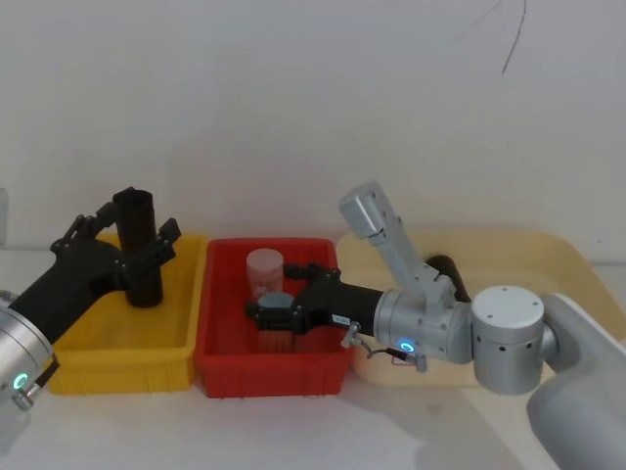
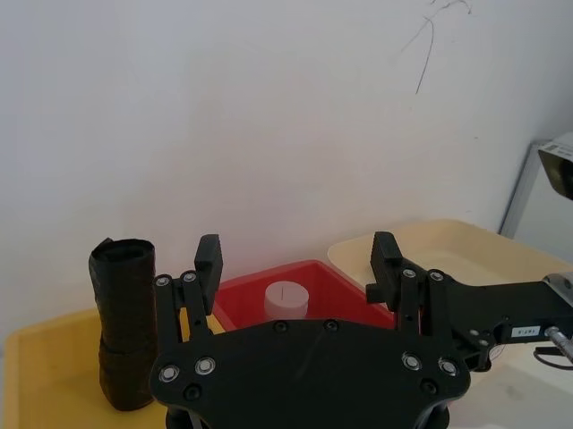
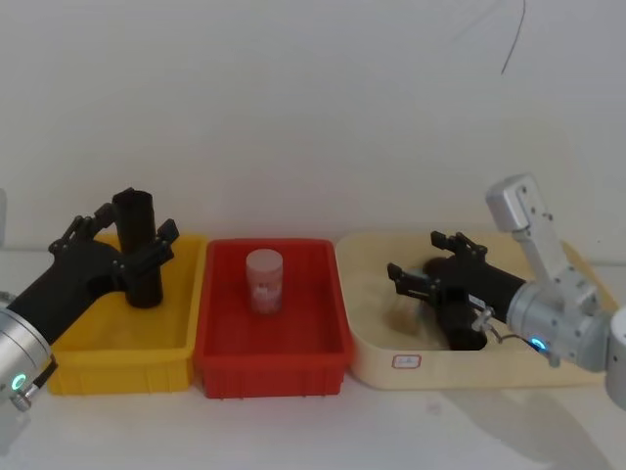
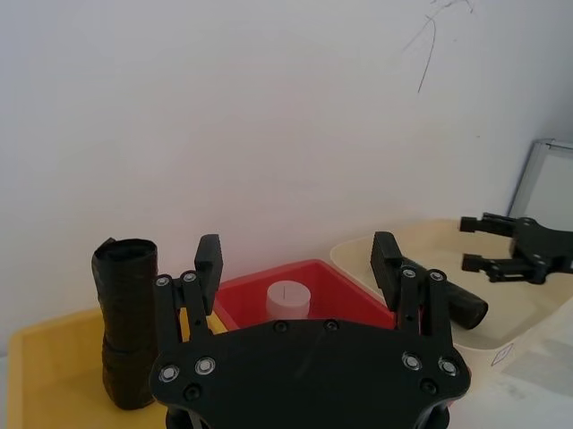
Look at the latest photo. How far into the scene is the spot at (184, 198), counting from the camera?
Roughly 41.3 cm from the viewpoint.
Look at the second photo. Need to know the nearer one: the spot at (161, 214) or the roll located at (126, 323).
the roll located at (126, 323)
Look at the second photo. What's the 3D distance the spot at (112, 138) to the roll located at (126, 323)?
The distance is about 17.8 cm.
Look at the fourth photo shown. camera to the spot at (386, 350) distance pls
It's about 10.6 cm away.
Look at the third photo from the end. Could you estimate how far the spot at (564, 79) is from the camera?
That's 76.5 cm.
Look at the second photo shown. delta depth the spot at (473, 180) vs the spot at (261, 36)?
The spot at (473, 180) is farther by 35.3 cm.
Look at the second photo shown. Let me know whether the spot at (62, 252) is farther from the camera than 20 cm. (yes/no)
yes
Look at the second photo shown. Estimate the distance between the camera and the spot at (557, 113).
81.2 cm from the camera.
